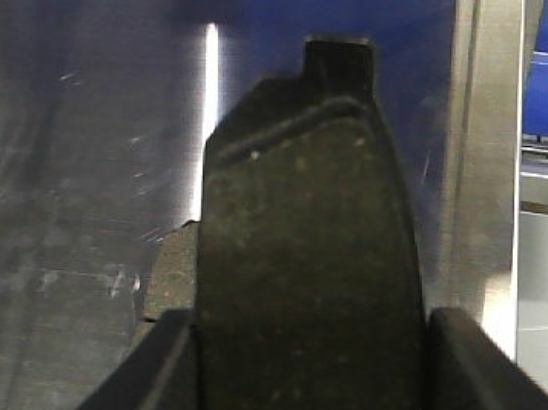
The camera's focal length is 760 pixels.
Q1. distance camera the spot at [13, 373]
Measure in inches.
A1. 12.9

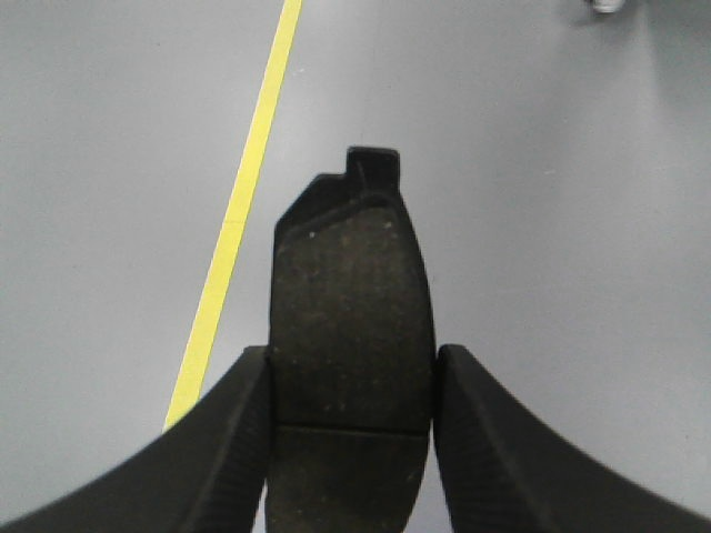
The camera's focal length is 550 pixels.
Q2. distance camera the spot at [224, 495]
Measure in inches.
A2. 3.0

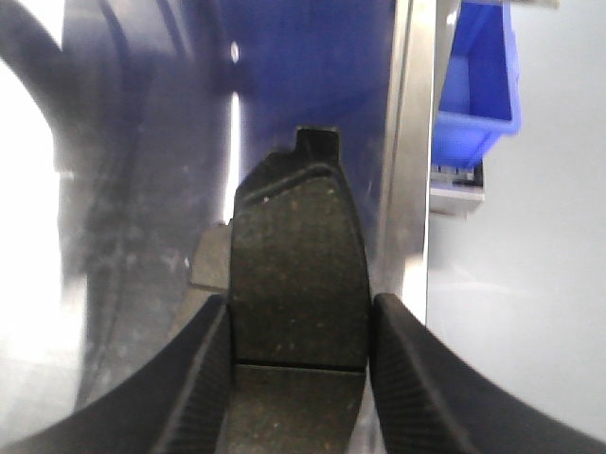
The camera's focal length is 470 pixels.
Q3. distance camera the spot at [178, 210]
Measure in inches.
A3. 13.8

